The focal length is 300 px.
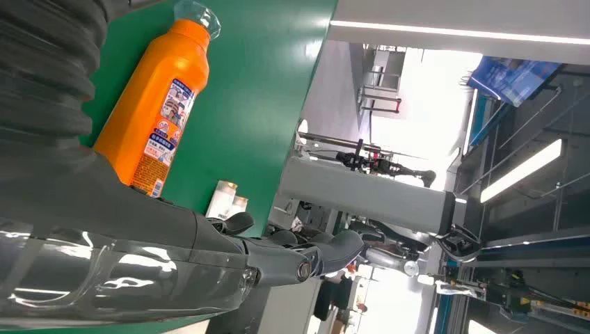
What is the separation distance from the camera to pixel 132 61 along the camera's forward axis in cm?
37.6

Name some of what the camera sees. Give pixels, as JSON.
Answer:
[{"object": "bottle", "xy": [157, 117]}]
